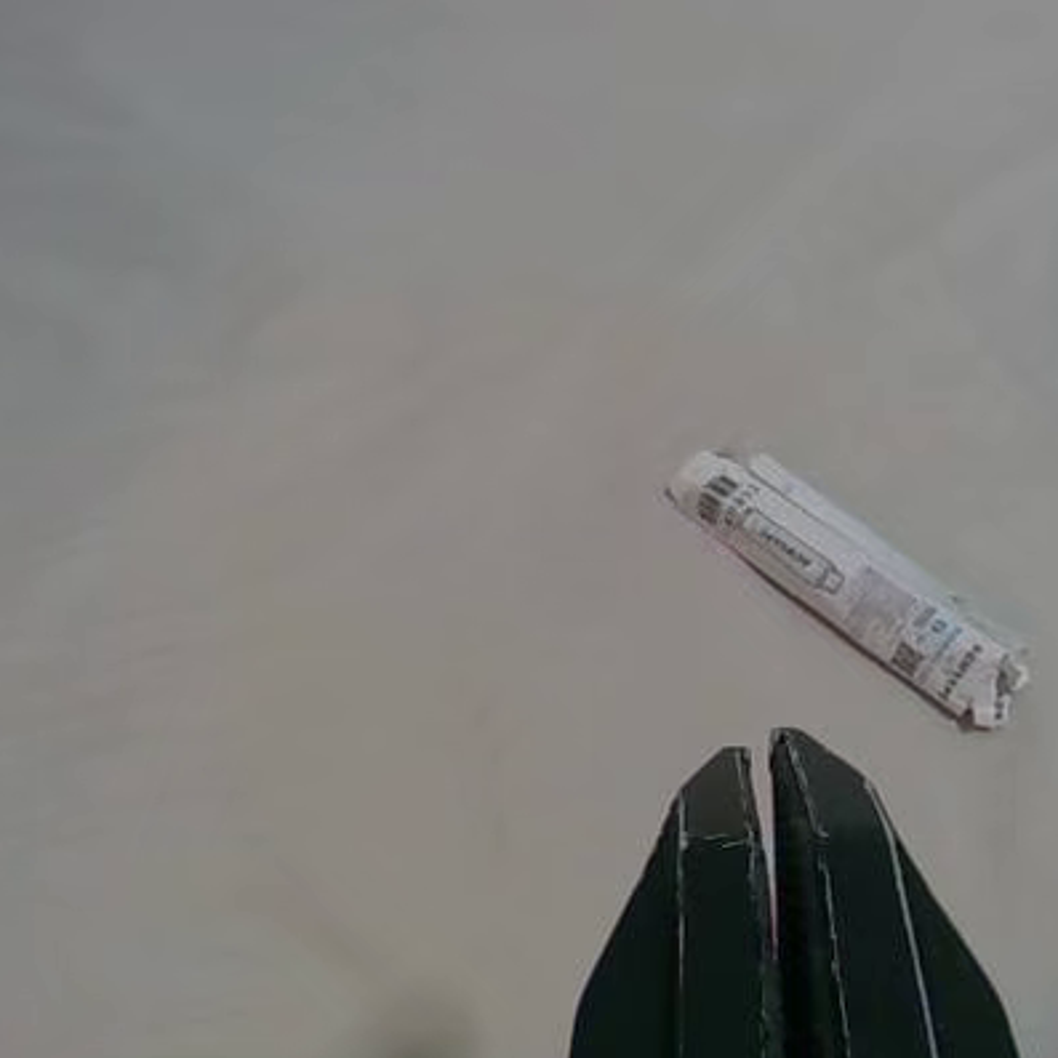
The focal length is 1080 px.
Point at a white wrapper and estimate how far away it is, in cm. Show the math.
Position in the image: (755, 505)
Edge pixels: (693, 459), (1010, 697)
Size in the image = sqrt((1010 - 693)**2 + (697 - 459)**2) = 396 px
Physical size ~ 14.7 cm
Depth = focal length * physical size / size in the image = 1080 * 14.7 / 396 = 40.1 cm
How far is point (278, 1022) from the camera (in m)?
0.304
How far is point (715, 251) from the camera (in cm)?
50.8
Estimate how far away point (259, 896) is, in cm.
32.7
